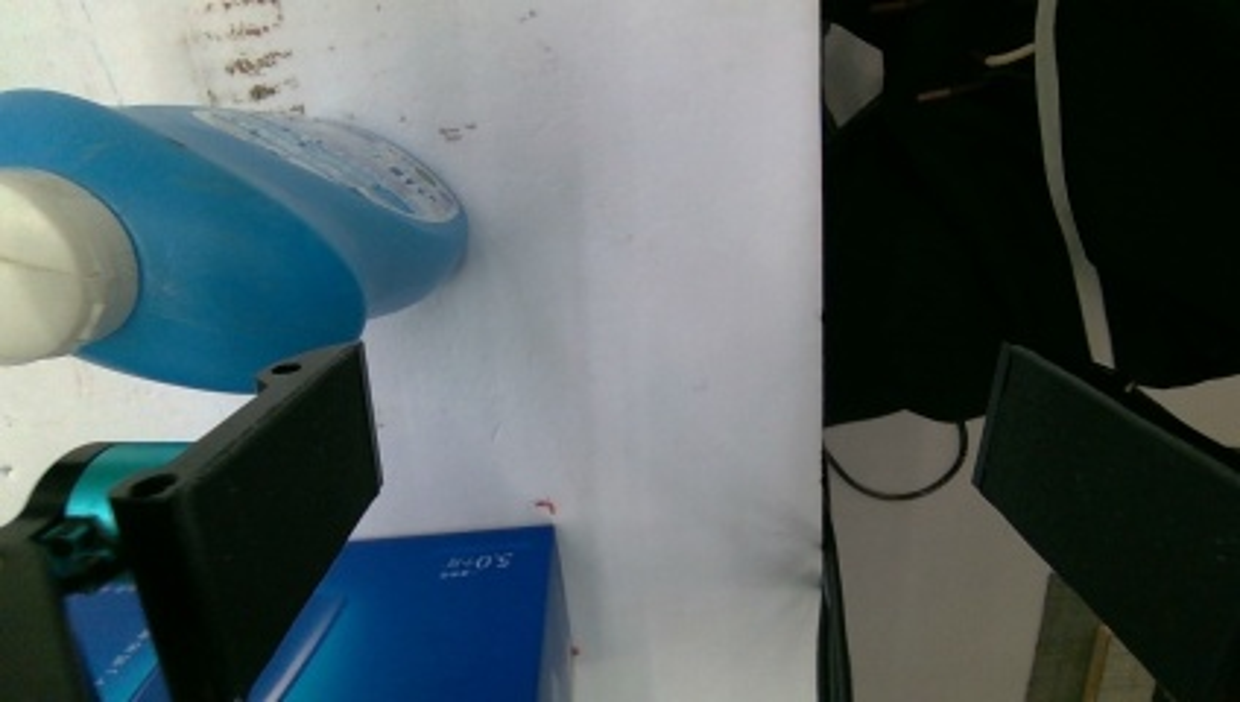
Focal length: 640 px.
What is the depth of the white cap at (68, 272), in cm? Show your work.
Real size ≈ 2.9 cm
Edge pixels: (68, 182), (68, 352)
Apparent size = 352 - 182 = 170 px
Distance from the camera = focal length × real size / apparent size = 640 × 2.9 / 170 = 10.9 cm
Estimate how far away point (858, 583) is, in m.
1.178
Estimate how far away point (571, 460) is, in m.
0.326
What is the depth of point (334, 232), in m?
0.151
